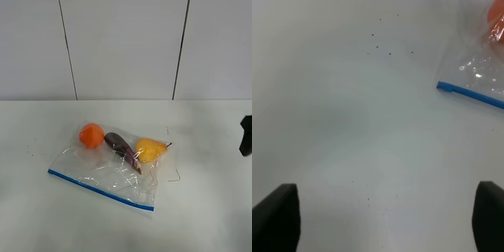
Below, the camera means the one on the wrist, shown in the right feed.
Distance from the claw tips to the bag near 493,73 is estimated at 397 mm.
